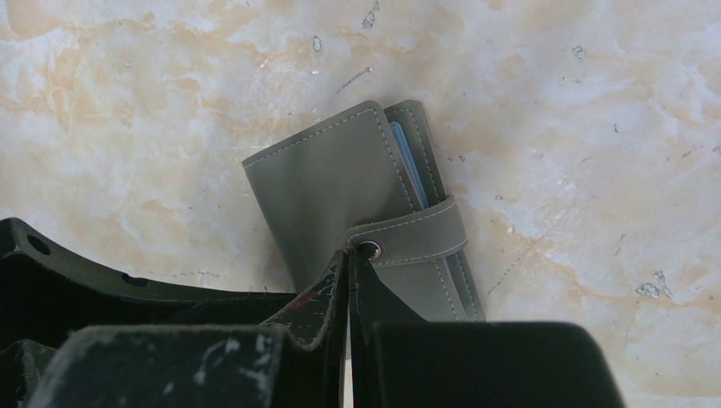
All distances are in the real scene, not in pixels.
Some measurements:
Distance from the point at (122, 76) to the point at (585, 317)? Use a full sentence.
The real-world distance between the point at (585, 317) and the point at (122, 76) is approximately 24.6 centimetres.

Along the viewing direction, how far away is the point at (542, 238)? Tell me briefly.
The point at (542, 238) sits 15.0 centimetres from the camera.

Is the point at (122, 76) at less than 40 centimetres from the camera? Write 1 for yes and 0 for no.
1

